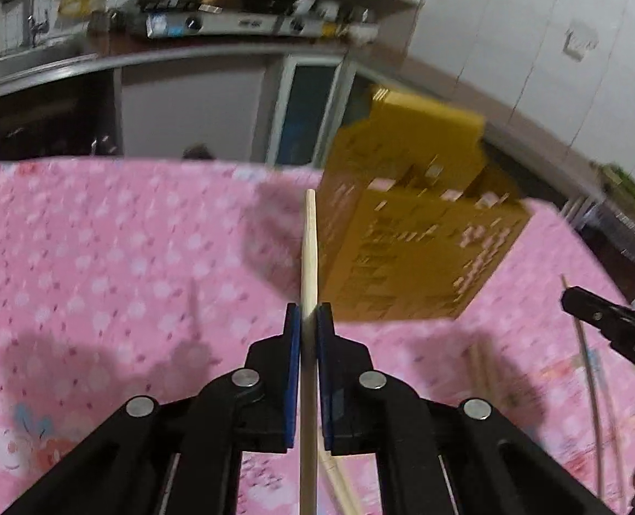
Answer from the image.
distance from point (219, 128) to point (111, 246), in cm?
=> 98.1 centimetres
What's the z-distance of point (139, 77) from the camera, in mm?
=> 748 millimetres
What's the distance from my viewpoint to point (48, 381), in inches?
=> 6.4 inches
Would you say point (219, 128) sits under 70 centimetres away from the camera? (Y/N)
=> N
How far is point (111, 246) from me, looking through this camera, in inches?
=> 10.1 inches
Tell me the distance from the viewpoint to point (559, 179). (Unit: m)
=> 0.842 metres
